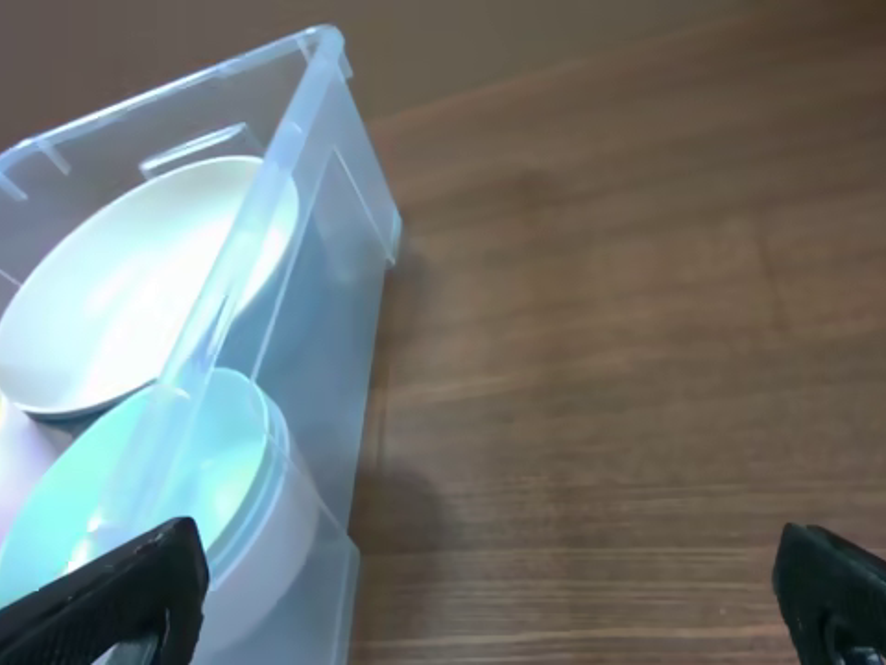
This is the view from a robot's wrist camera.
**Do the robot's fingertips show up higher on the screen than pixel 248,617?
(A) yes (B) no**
(A)

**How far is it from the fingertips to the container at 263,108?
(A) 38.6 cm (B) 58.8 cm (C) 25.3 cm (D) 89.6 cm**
(A)

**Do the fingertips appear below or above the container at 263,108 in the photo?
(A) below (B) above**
(A)

